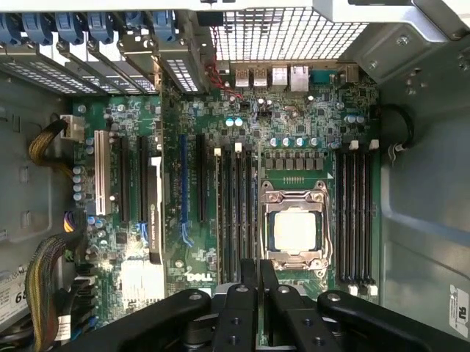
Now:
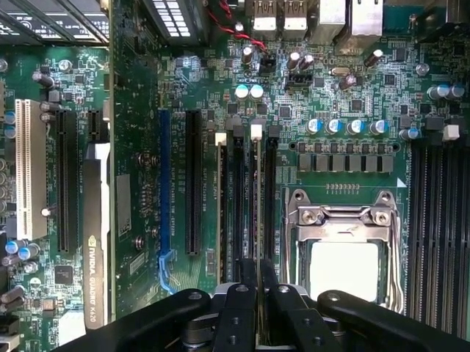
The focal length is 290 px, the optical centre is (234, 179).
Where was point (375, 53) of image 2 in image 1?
[309, 97]
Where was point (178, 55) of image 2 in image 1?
[190, 100]
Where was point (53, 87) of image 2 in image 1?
[113, 121]
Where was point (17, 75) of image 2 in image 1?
[91, 114]
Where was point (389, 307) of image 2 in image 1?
[324, 253]
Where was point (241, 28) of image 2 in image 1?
[228, 85]
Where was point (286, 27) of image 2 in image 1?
[254, 84]
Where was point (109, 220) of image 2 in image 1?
[161, 196]
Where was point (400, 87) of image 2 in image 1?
[327, 117]
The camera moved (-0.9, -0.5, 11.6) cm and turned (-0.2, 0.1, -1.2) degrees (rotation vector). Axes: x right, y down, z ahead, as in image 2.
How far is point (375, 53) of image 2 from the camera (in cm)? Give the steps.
Same point in image 1: (309, 97)
Lens distortion: small
Without the rotation = (309, 97) rotated by (0.2, -0.1, 1.2) degrees = (310, 98)
Parallax in x = 310 - 375 = -65 px
Pixels from centre = 310 - 234 = 76 px
Depth = (focal length * move right - pixels from centre * move ahead) / parallax = (290 * (-0.9) - 76 * 11.6) / (-65) = (-261 - 881.6) / (-65) = -1142.6 / (-65) = 17.6 cm
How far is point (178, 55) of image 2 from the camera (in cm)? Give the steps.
Same point in image 1: (190, 100)
Lens distortion: small
Without the rotation = (190, 100) rotated by (0.2, -0.1, 1.2) degrees = (191, 98)
Parallax in y = 98 - 55 = 43 px
Pixels from centre = 98 - 179 = -81 px
Depth = (focal length * move down - pixels from centre * move ahead) / parallax = (290 * (-0.5) - (-81) * 11.6) / 43 = (-145 - (-939.6)) / 43 = 794.6 / 43 = 18.5 cm
